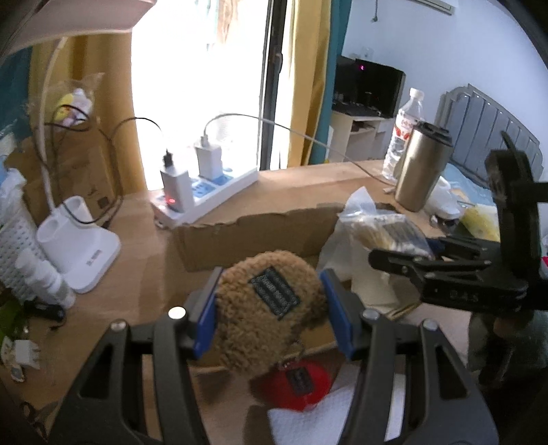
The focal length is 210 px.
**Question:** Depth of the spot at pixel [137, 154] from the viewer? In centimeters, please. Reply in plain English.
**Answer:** The z-distance from the camera to the spot at pixel [137, 154] is 36.9 centimeters.

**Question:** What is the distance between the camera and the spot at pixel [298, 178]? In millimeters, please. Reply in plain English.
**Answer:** In this image, the depth of the spot at pixel [298, 178] is roughly 402 millimeters.

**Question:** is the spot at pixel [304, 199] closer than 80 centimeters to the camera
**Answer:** Yes.

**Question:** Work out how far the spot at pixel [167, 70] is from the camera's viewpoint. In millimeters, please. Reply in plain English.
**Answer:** Looking through the camera, the spot at pixel [167, 70] is about 1038 millimeters away.

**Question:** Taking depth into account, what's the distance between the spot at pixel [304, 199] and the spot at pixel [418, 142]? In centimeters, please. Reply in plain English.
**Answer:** The straight-line distance between the spot at pixel [304, 199] and the spot at pixel [418, 142] is 23.1 centimeters.

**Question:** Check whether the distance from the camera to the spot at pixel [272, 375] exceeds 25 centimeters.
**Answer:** No.

